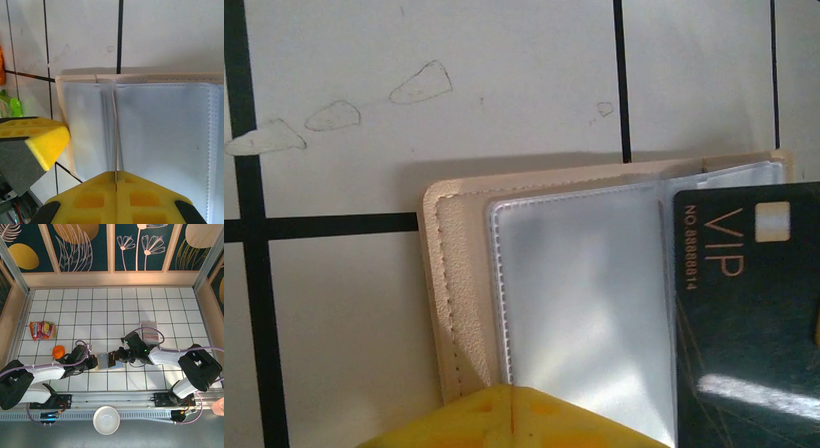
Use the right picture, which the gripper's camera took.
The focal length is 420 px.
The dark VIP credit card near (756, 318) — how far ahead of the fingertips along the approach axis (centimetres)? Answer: 3.1 centimetres
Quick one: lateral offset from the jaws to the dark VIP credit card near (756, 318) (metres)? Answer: 0.073 metres to the right
